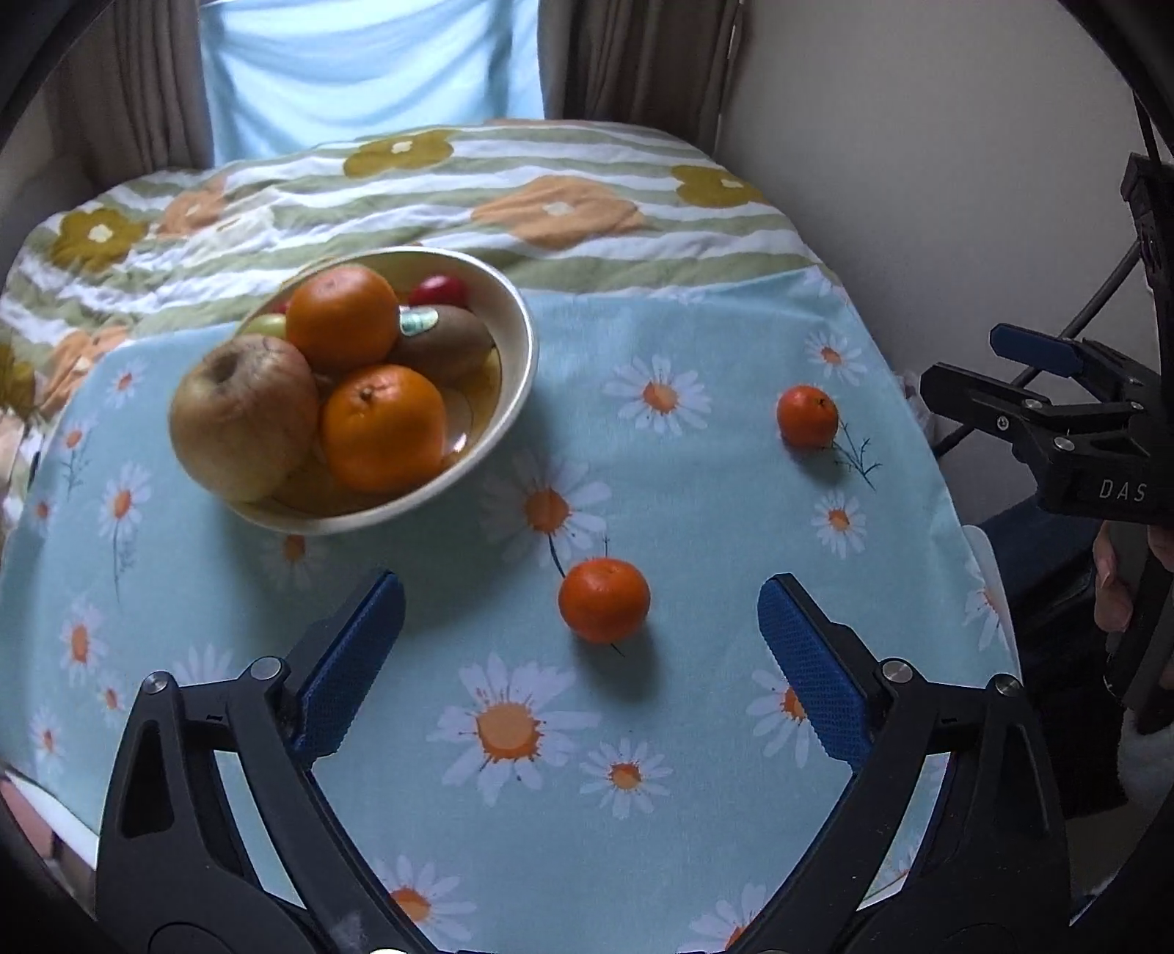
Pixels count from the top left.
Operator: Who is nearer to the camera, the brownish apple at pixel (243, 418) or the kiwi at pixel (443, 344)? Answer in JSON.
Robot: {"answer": "brownish apple"}
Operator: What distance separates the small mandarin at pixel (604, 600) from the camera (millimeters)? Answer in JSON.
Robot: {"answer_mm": 161}
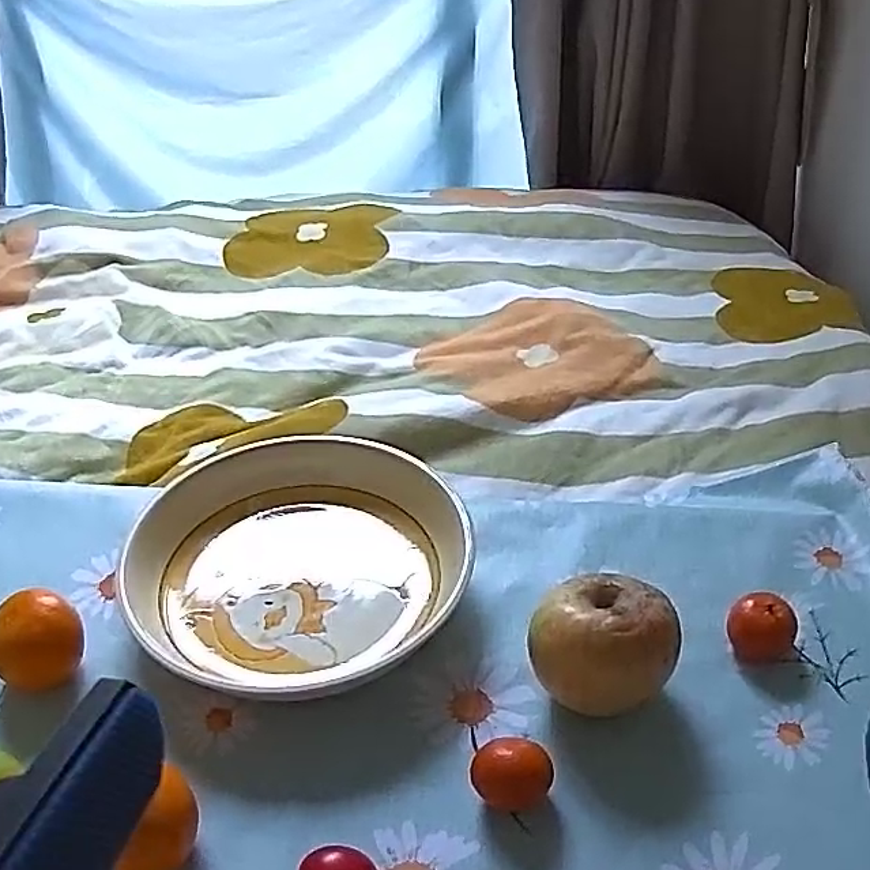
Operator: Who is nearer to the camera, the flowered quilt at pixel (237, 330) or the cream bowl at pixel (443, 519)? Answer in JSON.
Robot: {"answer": "cream bowl"}
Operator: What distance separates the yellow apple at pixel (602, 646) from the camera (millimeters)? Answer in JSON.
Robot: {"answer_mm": 365}
